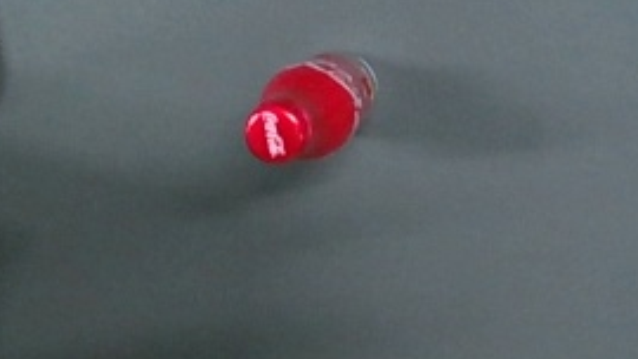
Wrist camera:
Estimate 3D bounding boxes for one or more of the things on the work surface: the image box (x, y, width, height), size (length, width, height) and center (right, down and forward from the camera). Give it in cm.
1. red bottle: [243, 54, 133, 109], [4.6, 3.9, 19.2], [0.2, -4.4, 50.2] cm

